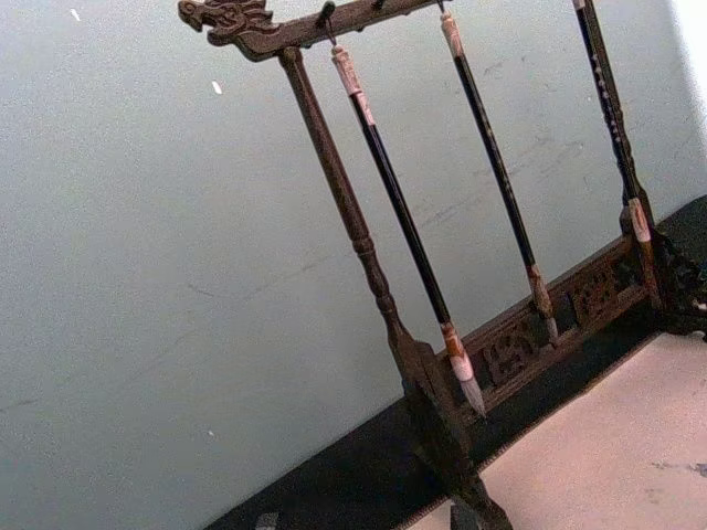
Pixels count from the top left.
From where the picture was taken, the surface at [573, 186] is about fifty-one centimetres away.
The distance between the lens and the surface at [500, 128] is forty-six centimetres.
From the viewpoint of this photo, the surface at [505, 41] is forty-five centimetres away.
